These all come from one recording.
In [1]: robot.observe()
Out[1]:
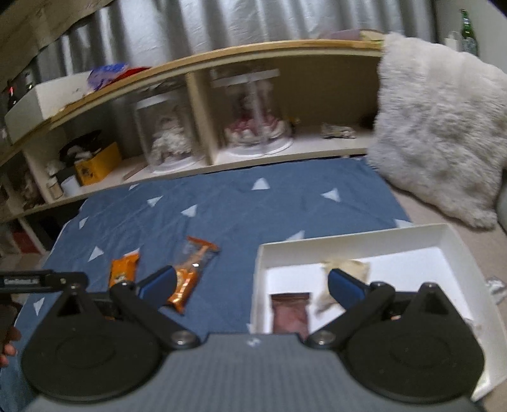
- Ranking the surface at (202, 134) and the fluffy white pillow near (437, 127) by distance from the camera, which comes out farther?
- My answer is the surface at (202, 134).
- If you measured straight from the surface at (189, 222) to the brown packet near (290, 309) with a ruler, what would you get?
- 263 mm
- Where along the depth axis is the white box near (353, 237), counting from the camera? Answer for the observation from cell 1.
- 319 mm.
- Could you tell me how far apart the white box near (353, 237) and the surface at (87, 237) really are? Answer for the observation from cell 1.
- The distance is about 543 mm.
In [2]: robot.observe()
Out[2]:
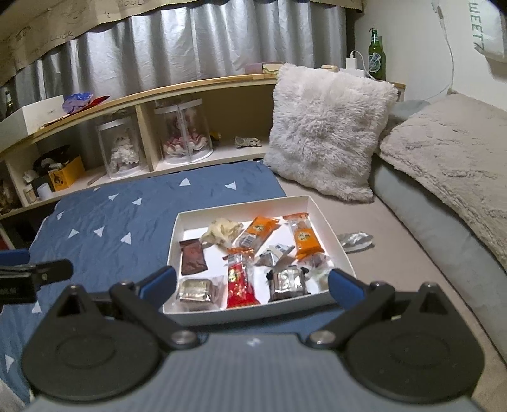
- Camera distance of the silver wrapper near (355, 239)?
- Maybe 504 mm.
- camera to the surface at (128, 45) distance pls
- The depth is 737 mm.
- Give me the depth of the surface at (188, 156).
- 802 mm, roughly.
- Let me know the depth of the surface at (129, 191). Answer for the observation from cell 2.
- 695 mm.
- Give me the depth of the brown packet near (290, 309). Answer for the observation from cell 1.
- Its depth is about 283 mm.
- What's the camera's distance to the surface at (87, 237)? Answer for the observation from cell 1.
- Somewhere near 447 mm.
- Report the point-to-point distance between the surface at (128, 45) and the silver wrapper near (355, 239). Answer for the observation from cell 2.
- They're about 1162 mm apart.
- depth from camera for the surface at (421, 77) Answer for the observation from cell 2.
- It's 625 mm away.
